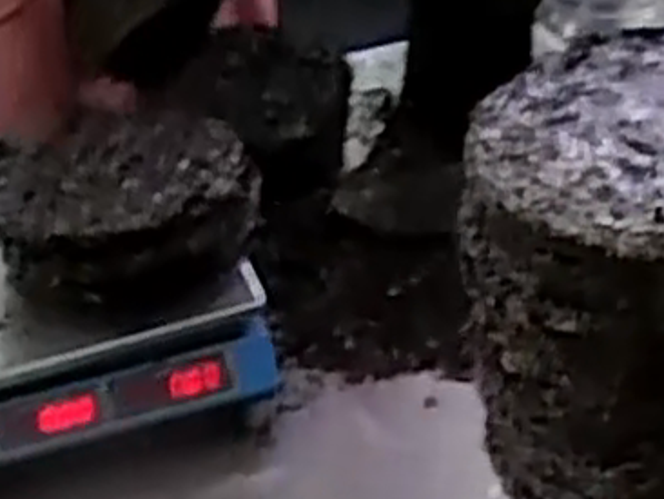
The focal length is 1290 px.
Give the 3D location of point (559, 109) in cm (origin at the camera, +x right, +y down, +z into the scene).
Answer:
(11.2, -6.9, 64.0)

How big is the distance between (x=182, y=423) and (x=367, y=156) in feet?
1.460

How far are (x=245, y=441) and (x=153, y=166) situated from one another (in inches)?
8.85

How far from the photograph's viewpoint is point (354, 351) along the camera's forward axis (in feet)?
3.530

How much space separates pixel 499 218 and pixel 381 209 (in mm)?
592

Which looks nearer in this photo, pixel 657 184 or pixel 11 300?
pixel 657 184

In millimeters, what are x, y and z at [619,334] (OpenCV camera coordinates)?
(126, 37, 566)

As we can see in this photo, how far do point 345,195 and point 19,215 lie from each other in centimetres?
35.9

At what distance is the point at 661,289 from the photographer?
0.538 meters

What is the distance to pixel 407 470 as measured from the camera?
978mm

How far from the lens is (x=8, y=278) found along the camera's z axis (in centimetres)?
99.3

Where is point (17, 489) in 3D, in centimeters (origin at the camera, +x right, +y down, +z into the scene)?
(-23.2, 17.6, 94.3)

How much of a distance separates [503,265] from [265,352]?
1.372 feet

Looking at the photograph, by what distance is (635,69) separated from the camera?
65.6 cm

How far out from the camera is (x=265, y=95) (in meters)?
1.302

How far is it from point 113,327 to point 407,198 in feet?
1.116

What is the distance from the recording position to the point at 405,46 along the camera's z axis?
1.496 meters

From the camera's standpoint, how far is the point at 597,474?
2.124ft

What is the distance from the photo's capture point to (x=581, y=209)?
1.836 ft

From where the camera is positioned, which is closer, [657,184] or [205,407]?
[657,184]
